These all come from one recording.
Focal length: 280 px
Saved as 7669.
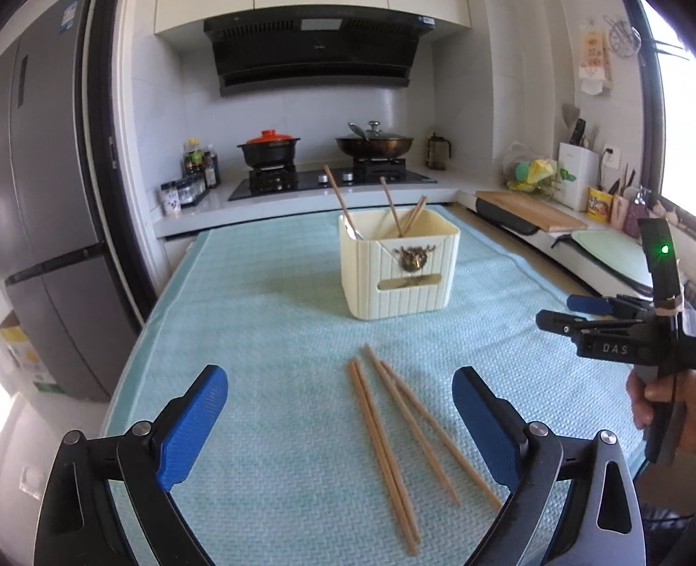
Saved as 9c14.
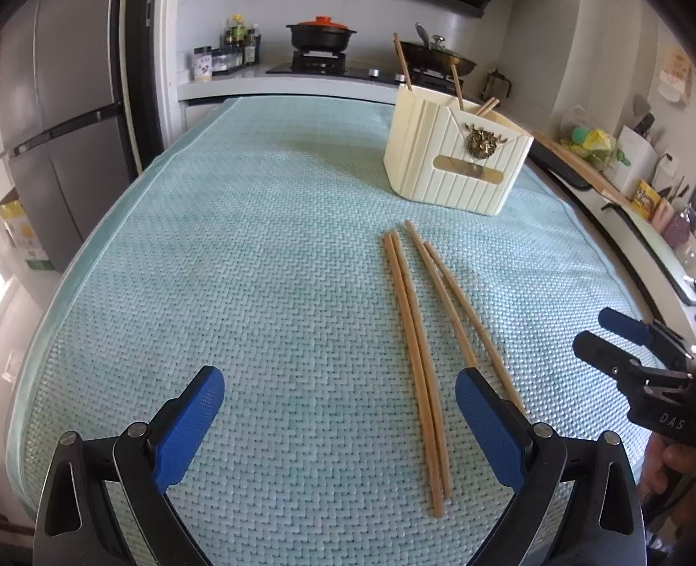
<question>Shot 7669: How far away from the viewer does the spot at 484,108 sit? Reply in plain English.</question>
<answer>I'd estimate 914 millimetres.</answer>
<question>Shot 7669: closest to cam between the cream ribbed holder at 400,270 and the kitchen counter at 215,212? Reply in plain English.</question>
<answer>The cream ribbed holder is nearer the lens.</answer>
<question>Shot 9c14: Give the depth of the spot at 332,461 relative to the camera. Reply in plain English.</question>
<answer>About 135 millimetres.</answer>
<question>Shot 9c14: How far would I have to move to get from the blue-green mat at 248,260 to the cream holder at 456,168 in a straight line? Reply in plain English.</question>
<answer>It's about 246 millimetres.</answer>
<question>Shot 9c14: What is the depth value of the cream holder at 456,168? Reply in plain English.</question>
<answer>The camera is 294 millimetres from the cream holder at 456,168.</answer>
